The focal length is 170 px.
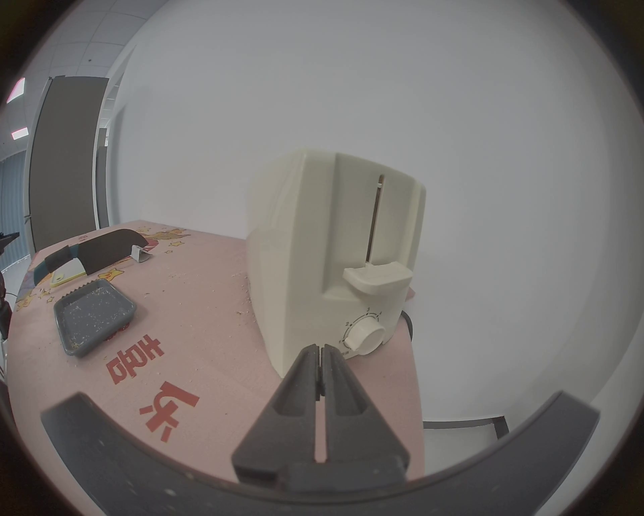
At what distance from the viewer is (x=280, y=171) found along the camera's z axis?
96mm

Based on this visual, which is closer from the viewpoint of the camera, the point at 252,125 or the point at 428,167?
the point at 428,167

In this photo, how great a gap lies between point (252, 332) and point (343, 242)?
138 millimetres

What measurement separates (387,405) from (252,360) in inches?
4.64

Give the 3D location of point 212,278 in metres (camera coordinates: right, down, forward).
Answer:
(-0.177, 0.034, 0.254)

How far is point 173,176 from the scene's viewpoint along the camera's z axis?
0.490m

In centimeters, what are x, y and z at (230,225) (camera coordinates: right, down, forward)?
(-26.8, -9.3, 47.0)

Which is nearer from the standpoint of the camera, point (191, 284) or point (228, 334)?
point (228, 334)

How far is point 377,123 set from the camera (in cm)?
29.9

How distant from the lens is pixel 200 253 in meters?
0.341

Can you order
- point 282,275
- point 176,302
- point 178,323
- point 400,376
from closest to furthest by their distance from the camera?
1. point 282,275
2. point 400,376
3. point 178,323
4. point 176,302

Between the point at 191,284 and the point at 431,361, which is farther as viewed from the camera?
the point at 431,361

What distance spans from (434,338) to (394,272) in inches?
17.07

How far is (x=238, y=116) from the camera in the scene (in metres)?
0.369

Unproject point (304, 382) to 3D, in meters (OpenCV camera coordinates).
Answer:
(-0.007, 0.050, 0.061)

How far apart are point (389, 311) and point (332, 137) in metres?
0.361

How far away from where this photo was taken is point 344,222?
3.85 inches

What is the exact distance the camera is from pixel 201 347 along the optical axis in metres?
0.134

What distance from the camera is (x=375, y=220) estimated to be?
0.114 m

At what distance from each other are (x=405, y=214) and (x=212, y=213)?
547mm

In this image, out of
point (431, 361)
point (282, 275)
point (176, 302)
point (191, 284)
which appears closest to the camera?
point (282, 275)

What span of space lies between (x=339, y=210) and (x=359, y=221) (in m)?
0.017

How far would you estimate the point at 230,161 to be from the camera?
413 mm
